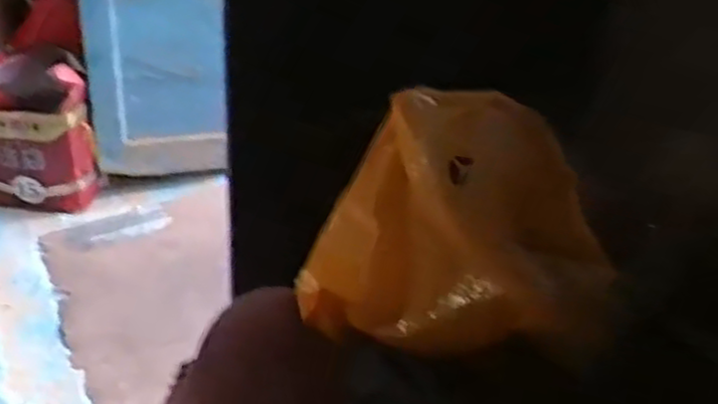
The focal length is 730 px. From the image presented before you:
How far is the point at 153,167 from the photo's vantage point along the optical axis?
1.847m

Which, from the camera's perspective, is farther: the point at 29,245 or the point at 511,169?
the point at 29,245

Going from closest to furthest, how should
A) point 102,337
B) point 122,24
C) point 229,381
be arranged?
1. point 229,381
2. point 102,337
3. point 122,24

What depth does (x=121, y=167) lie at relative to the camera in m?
1.812

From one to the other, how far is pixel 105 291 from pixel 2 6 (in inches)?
55.15

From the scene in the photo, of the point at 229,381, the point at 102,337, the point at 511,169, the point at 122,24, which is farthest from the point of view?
the point at 122,24

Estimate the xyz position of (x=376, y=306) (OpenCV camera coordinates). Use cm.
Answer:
(1.6, 9.4, 65.1)

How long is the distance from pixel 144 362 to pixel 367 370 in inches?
30.51

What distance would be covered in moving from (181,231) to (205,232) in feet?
0.214

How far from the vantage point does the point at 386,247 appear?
0.643 m

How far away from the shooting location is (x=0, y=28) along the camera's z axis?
96.56 inches

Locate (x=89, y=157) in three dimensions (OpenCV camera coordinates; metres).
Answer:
(-0.661, -0.109, 1.786)

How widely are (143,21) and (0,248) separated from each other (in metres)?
0.610

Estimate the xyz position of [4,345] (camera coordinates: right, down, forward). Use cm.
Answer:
(-68.0, 27.6, 139.5)

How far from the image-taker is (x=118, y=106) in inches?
68.86

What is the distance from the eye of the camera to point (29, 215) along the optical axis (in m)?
1.769

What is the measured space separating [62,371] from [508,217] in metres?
0.977

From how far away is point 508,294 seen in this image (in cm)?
66.8

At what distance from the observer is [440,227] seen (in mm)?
610

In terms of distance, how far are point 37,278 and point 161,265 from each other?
0.275 metres

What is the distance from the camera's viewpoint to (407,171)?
2.083ft

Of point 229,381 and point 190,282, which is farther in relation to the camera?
point 190,282

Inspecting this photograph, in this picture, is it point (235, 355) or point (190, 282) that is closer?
point (235, 355)
